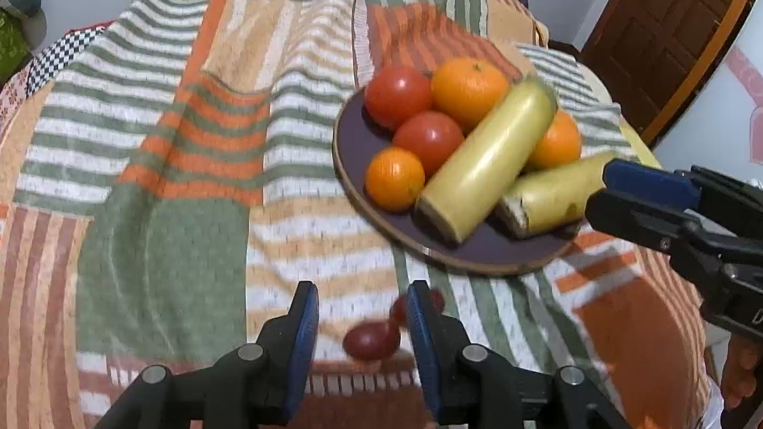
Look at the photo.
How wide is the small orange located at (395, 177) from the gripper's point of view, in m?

0.031 metres

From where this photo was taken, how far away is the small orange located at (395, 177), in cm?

17.1 centimetres

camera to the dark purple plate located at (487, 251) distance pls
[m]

0.176 metres

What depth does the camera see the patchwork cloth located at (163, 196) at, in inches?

6.8 inches

